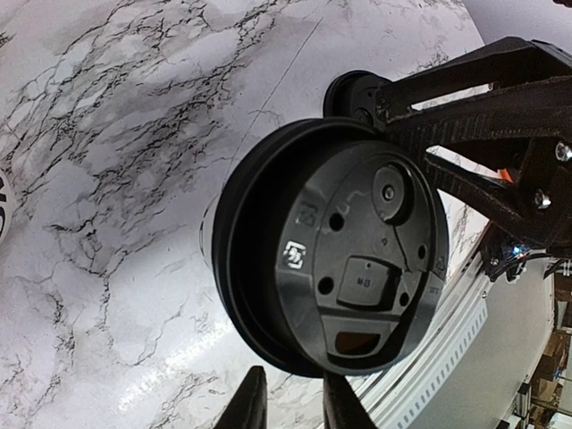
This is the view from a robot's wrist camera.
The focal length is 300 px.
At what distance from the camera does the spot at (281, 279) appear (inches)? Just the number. 2.8
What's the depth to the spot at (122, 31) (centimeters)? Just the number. 15.0
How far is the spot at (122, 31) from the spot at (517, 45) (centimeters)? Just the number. 22.1
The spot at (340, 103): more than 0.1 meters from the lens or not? Yep
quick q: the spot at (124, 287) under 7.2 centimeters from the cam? Nope
